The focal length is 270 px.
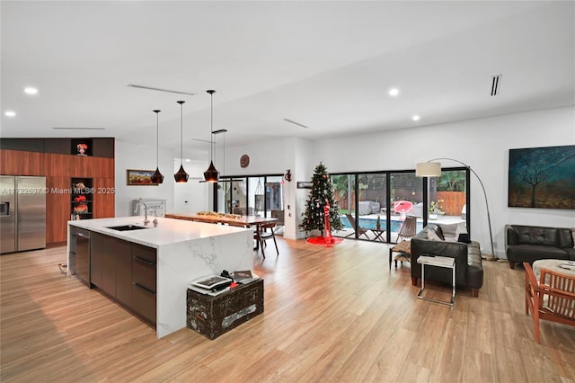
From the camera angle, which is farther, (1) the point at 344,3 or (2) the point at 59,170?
(2) the point at 59,170

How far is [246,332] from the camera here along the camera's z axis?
283 cm

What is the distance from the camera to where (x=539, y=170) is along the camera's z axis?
541 cm

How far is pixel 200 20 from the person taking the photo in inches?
90.5

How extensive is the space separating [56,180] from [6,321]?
512 centimetres

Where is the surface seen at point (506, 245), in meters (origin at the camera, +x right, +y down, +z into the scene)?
(4.32, 1.07, 5.40)

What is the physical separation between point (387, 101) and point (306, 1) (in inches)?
121

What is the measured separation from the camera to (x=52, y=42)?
2.52 meters

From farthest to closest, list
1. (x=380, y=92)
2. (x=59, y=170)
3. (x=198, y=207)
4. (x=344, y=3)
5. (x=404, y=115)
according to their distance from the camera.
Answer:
(x=198, y=207), (x=59, y=170), (x=404, y=115), (x=380, y=92), (x=344, y=3)

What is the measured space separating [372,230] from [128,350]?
6309 mm

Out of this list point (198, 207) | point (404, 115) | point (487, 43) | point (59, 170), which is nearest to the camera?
point (487, 43)

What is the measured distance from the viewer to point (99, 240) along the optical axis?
3.72 metres

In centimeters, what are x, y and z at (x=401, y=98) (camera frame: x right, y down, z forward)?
(190, -156, 458)

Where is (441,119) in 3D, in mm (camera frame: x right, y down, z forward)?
(3415, -1603, 6059)

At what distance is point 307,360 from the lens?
2379 millimetres

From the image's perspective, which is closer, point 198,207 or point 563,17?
point 563,17

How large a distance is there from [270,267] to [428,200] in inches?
168

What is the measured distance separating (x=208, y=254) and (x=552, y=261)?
420 centimetres

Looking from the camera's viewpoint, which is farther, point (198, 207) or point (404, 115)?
point (198, 207)

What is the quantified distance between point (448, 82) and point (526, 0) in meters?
1.74

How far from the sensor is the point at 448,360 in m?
2.38

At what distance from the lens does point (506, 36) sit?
8.92ft

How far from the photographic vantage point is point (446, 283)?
4246 mm
